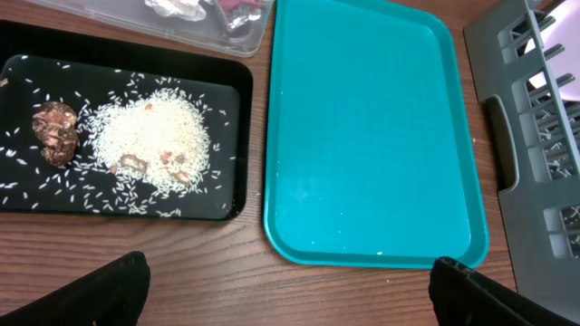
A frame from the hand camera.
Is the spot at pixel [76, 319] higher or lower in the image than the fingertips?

lower

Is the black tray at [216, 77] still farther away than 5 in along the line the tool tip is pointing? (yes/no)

yes

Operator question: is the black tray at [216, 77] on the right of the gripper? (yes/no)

no

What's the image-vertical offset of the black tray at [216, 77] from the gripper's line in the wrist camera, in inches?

up by 0.4 in

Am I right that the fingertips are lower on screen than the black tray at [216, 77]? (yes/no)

yes

